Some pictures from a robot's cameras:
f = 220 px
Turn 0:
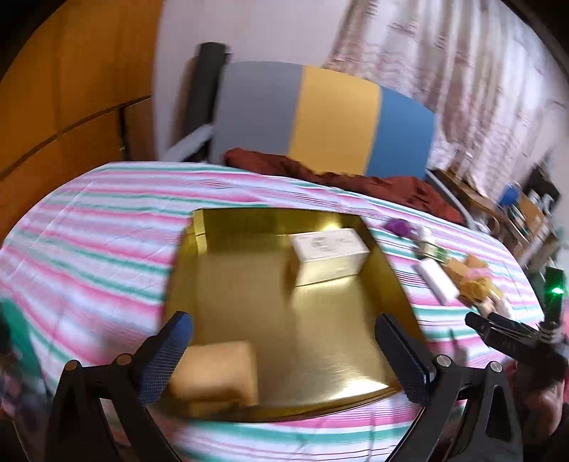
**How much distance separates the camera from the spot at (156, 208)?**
37.6 cm

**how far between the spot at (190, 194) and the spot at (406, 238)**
47.5 cm

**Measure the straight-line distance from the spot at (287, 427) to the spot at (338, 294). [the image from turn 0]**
19.0 cm

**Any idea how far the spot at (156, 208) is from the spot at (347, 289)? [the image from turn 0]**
37.7 cm

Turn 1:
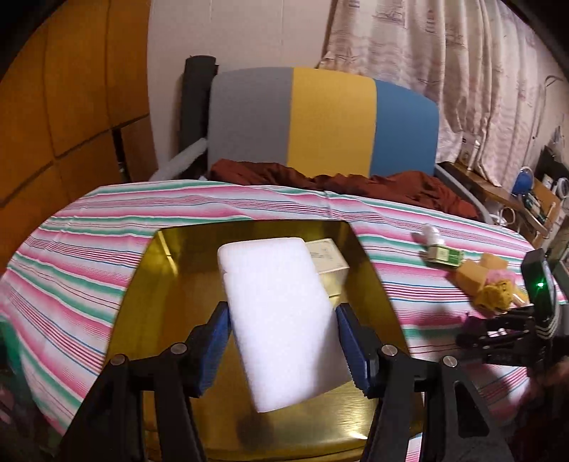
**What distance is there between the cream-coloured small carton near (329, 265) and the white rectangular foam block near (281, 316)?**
13.2 cm

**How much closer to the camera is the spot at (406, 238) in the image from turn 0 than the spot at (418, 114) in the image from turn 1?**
32.7 cm

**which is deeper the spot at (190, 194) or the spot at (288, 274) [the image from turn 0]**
The spot at (190, 194)

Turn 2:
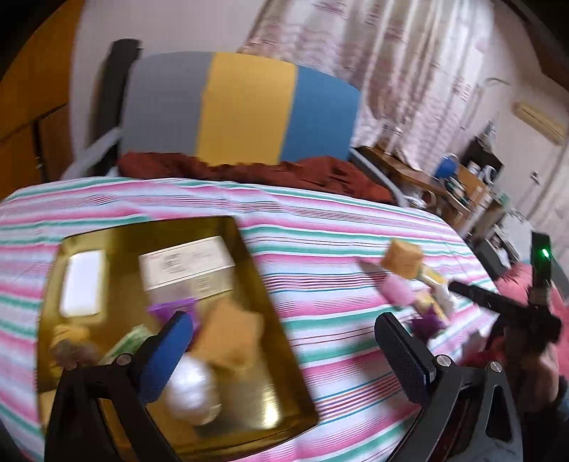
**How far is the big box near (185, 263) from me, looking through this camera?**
22.6 cm

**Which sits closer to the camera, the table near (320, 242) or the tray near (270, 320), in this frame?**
The tray

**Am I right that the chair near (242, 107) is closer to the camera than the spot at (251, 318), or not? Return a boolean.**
False

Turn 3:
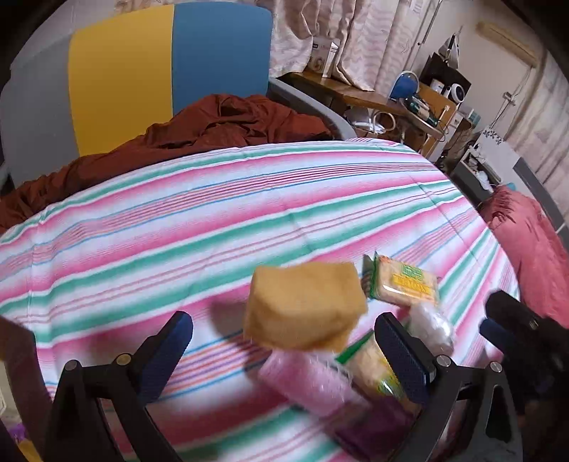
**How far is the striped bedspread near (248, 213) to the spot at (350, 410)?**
23.2 cm

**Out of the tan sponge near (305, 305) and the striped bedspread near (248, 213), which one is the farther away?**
The striped bedspread

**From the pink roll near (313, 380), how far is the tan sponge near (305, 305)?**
6.7 cm

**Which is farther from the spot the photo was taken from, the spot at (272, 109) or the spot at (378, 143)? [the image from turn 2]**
The spot at (378, 143)

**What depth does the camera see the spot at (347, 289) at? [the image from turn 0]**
30.4 cm

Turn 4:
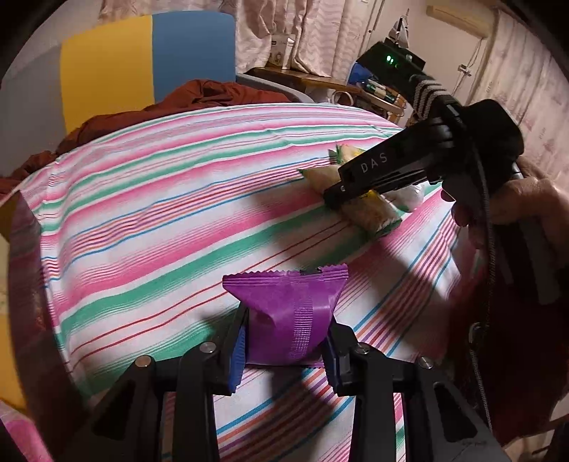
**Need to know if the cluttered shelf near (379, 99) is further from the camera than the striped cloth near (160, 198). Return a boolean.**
True

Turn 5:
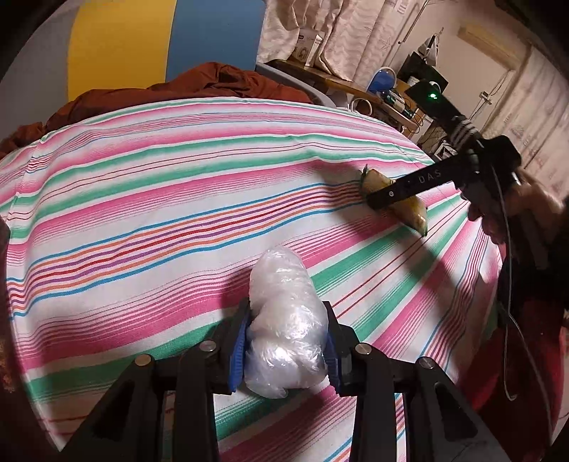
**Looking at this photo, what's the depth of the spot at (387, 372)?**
5.9 cm

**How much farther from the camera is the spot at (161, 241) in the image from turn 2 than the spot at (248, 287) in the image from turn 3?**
8.1 cm

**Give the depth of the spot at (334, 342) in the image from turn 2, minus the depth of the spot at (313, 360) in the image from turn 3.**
11.3 cm

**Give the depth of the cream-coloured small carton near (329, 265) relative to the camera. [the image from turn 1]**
23.1 cm

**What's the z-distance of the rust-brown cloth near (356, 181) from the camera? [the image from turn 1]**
47.4 cm

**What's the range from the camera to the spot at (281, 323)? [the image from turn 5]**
8.6 cm

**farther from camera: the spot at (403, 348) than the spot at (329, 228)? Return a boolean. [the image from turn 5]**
False

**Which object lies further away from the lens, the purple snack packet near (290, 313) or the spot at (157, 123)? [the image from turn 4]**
The spot at (157, 123)

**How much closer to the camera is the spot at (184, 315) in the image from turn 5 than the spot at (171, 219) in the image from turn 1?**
26.8 cm

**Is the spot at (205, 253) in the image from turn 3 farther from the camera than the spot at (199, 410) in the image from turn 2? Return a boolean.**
True

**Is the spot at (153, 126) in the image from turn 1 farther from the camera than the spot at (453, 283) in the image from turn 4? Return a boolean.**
True

